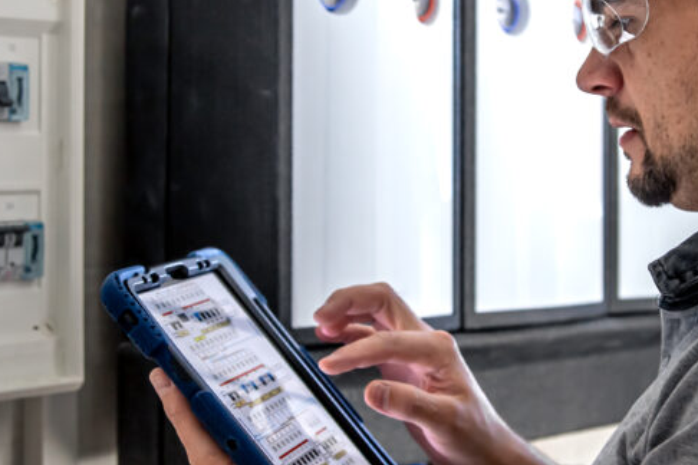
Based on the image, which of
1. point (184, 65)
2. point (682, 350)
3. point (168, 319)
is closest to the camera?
point (682, 350)

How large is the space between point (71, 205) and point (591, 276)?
61 centimetres

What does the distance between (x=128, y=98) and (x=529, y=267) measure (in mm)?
471

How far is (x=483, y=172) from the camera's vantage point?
1416 millimetres

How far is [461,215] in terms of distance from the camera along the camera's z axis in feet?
4.58

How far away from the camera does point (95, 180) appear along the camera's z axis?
54.5 inches

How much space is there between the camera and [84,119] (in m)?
1.30

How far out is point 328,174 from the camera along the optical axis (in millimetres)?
1272

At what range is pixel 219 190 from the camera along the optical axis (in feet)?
4.17

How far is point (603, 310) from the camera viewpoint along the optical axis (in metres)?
1.54

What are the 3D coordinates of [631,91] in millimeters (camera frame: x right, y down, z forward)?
(191, -96, 873)

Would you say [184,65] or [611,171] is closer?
[184,65]

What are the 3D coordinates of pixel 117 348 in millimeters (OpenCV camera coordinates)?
(-241, 121, 1393)

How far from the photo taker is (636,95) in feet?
2.84

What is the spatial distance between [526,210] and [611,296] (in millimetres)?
178

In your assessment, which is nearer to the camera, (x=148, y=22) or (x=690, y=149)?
(x=690, y=149)

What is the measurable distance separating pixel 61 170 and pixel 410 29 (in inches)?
14.7

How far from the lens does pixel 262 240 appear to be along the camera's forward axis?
124 cm

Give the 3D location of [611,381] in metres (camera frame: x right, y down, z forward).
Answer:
(0.30, 0.17, 1.49)

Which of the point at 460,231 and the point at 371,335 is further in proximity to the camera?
the point at 460,231

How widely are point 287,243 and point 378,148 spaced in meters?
0.15

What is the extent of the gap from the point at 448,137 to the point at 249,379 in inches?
20.5

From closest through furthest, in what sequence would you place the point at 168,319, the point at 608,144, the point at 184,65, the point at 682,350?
the point at 682,350 → the point at 168,319 → the point at 184,65 → the point at 608,144
